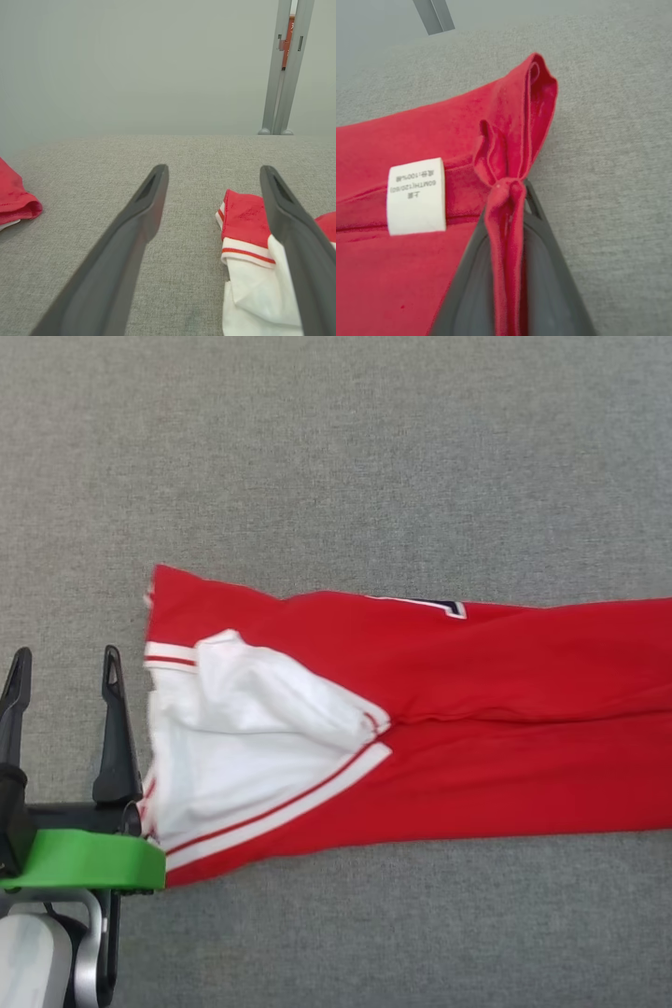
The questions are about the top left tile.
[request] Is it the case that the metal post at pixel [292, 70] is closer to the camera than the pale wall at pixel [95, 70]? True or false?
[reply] true
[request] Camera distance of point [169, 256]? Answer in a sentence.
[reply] The estimated depth of point [169, 256] from the camera is 19.8cm.
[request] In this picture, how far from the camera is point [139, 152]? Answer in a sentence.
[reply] The estimated depth of point [139, 152] from the camera is 35.3cm.
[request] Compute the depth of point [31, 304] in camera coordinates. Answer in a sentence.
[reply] The z-distance from the camera to point [31, 304] is 18.6cm.
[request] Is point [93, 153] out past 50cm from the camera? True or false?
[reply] false
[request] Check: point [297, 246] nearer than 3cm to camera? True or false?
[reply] false
